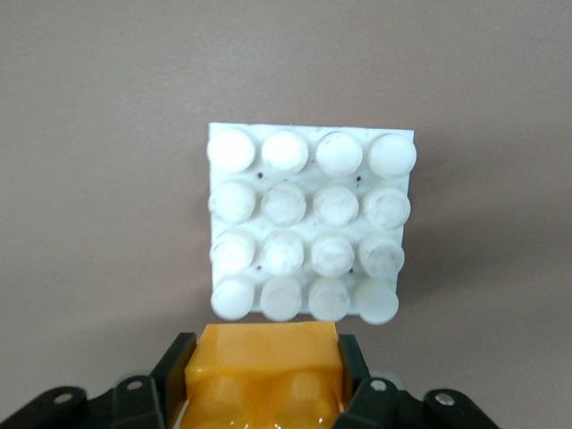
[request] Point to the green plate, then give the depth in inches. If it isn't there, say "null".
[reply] null
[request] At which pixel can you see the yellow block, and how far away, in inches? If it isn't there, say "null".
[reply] (265, 370), 5.2 inches
